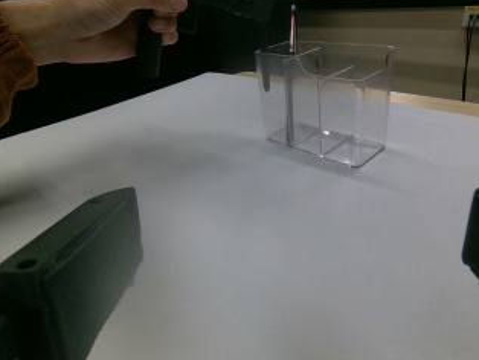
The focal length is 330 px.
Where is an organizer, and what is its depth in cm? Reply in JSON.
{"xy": [324, 84], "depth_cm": 29.4}
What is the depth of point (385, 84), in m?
0.29
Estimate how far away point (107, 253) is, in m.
0.07
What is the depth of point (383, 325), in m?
0.18
